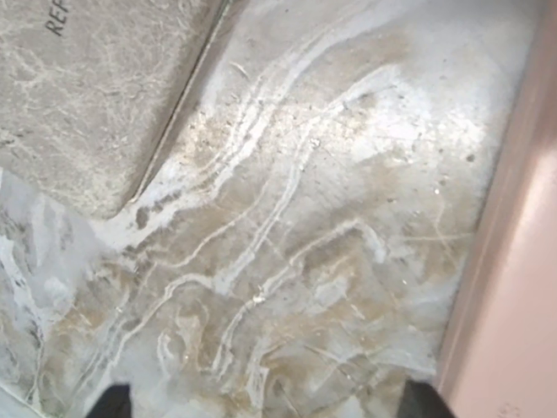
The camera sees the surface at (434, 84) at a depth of 14.9 centimetres.
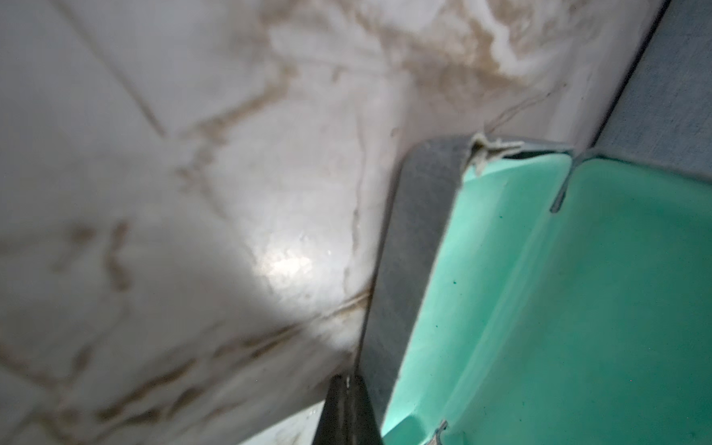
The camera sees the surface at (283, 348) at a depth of 6.4 centimetres.
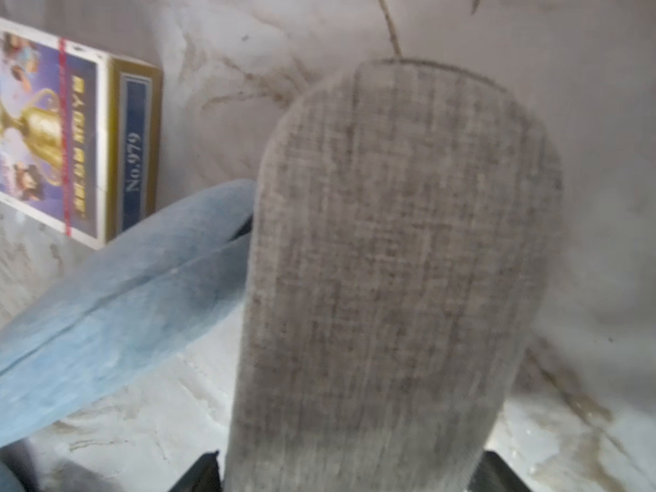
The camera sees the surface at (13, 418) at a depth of 9.0 centimetres.
